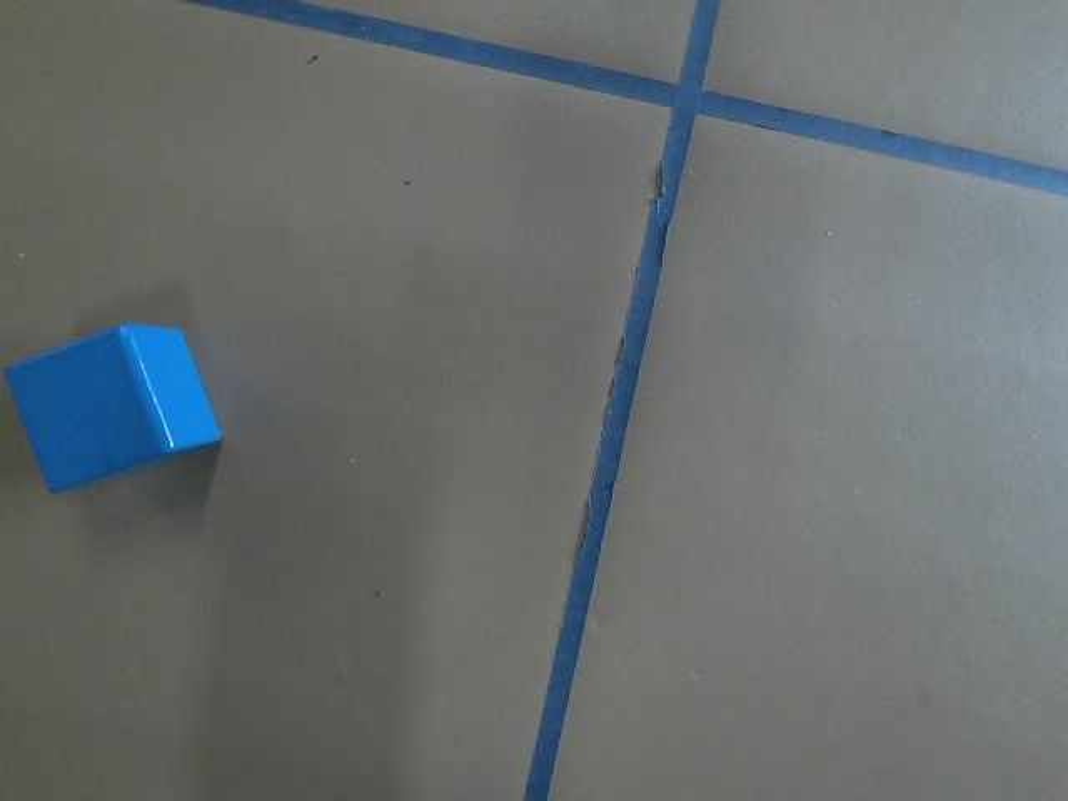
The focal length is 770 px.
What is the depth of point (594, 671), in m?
0.341
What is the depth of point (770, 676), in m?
0.343
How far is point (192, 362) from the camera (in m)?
0.332
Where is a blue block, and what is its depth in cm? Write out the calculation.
Location: (112, 401)
Edges: (89, 338), (135, 467)
Apparent size = √((135 − 89)² + (467 − 338)²) = 137 px
Real size ≈ 5.0 cm
Distance from the camera = focal length × real size / apparent size = 770 × 5.0 / 137 = 28.1 cm
